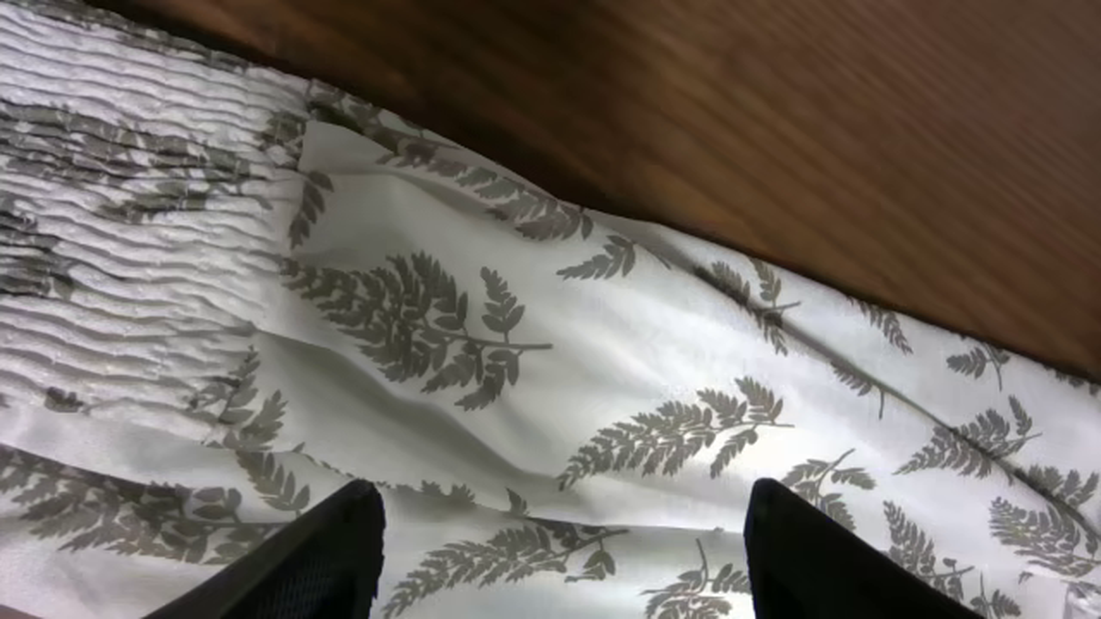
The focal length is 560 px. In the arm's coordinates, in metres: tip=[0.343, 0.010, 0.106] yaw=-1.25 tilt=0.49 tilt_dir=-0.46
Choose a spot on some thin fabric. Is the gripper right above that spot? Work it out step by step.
Thin fabric: at (312, 306)
Spot straight below the gripper: (443, 374)
Error right in the image ≈ -0.041 m
Error up in the image ≈ 0.024 m
Image right, in the arm's axes = (cos(yaw), sin(yaw)) = (cos(-1.25), sin(-1.25)) = (0.315, -0.949)
Image up, in the arm's axes = (-sin(yaw), cos(yaw)) = (0.949, 0.315)
Move = error right × image right + error up × image up = -0.041 × (0.315, -0.949) + 0.024 × (0.949, 0.315) = (0.010, 0.046) m
Target = tip + move = (0.343, 0.010) + (0.010, 0.046) = (0.353, 0.056) m
Distance to move = √(0.010² + 0.046²) = 0.047 m
Lined up (within 0.02 m)? 0.047 ≥ 0.02, so no
